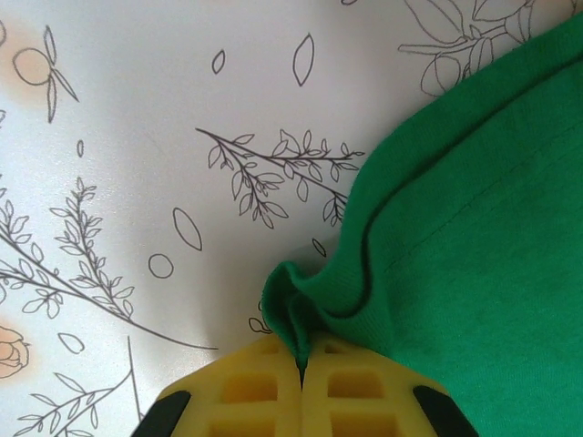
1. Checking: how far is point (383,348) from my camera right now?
8.8 cm
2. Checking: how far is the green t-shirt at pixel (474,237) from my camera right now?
8.8 cm
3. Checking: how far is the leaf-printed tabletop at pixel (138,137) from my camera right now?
7.5 cm
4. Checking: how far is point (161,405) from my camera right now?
6.0 cm
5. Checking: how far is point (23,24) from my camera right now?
6.7 cm
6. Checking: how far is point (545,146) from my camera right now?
8.3 cm
